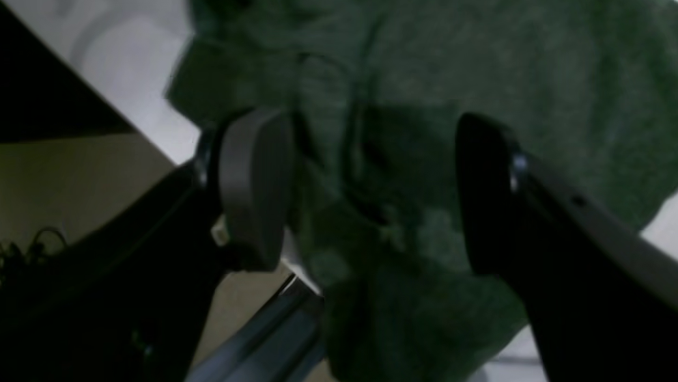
> distance camera the t-shirt near (477, 40)
[m]
0.160 meters.
> Depth of the spot at (41, 196) from the viewer? [m]
1.890 meters.
> Depth to the spot at (470, 63), please. [m]
0.157 meters.
> Camera-to-spot at (535, 102) range? [m]
0.146 meters.
> What's the camera's distance to the spot at (3, 218)? [m]
2.075 meters.
> Does the spot at (522, 7) lie farther from the camera than the spot at (100, 151)?
No.
> I'm wondering how far the spot at (35, 193) is from the t-shirt near (477, 40). [m]
2.310 meters.
> Estimate how far from the lens the spot at (35, 193) is. [m]
1.905 meters.
